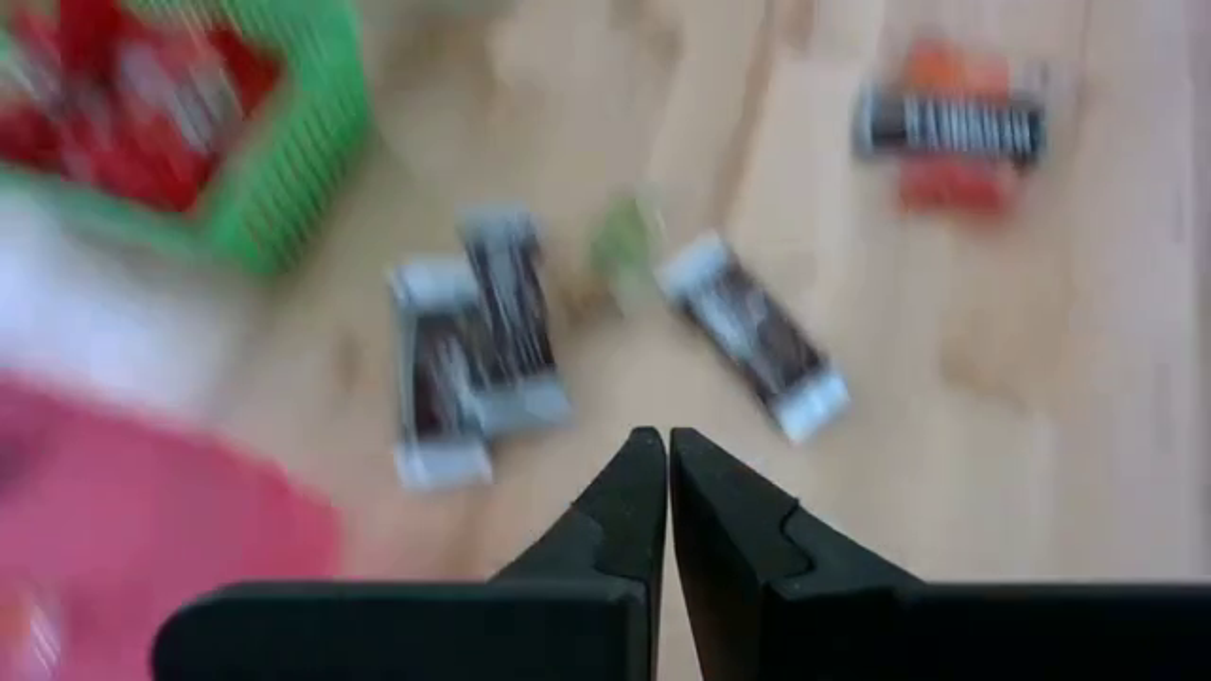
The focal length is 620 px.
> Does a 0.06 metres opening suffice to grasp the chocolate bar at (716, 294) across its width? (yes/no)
yes
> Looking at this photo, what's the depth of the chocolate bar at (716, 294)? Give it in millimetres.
233 millimetres or so.
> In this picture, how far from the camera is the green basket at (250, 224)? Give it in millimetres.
214 millimetres from the camera.
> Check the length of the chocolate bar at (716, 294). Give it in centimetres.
It's 8.6 centimetres long.
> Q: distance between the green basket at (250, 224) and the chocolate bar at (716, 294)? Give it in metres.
They're about 0.170 metres apart.
